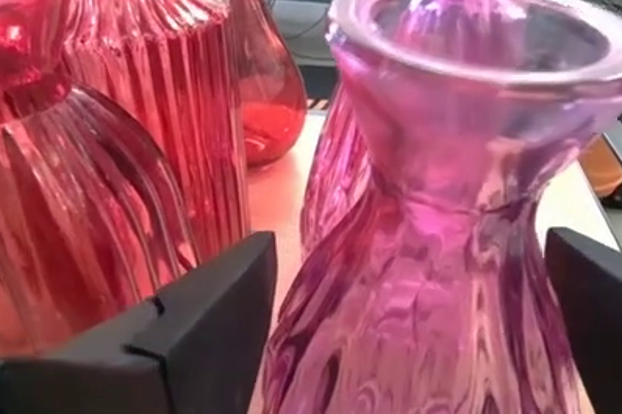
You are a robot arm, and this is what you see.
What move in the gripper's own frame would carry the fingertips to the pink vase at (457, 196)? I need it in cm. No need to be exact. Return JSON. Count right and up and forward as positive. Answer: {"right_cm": 1, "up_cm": 2, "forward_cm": -2}
